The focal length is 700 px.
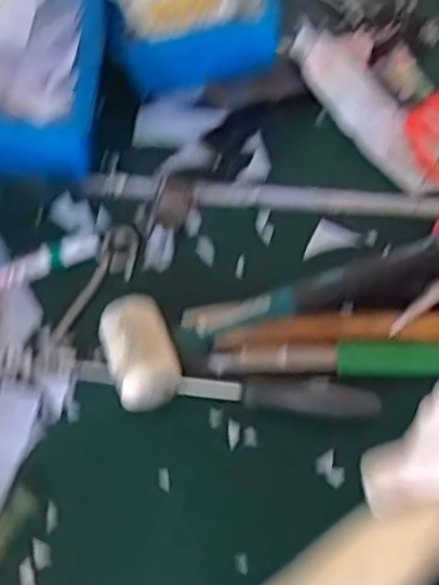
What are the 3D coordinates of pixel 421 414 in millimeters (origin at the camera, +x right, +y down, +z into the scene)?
(111, 68, 382)

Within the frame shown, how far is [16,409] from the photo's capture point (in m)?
0.55

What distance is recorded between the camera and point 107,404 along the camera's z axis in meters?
0.54

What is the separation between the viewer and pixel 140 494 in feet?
1.72

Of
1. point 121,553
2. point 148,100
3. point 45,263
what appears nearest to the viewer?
point 121,553

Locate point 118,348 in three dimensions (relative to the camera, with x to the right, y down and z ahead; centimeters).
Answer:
(-7.4, 4.2, 51.7)

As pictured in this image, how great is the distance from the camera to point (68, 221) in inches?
23.82

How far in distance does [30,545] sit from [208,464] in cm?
14.5

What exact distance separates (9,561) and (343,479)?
255 mm

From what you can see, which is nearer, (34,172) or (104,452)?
(104,452)

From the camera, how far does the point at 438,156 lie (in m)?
0.64

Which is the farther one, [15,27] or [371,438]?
[15,27]

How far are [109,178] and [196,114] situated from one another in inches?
4.02

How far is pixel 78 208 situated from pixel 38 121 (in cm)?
7.8

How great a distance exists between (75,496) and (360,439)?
8.77 inches

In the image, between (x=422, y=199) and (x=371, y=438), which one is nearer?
(x=371, y=438)

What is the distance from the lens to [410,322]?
0.55m

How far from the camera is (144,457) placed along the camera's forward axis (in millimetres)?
534

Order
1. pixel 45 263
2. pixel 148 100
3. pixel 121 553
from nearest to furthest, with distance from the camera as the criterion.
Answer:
pixel 121 553 → pixel 45 263 → pixel 148 100

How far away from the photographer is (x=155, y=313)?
54.3 centimetres

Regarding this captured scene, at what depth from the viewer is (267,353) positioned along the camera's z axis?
561 millimetres

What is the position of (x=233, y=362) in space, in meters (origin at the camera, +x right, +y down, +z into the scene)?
(0.011, 0.057, 0.557)

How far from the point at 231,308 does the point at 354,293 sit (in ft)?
0.32
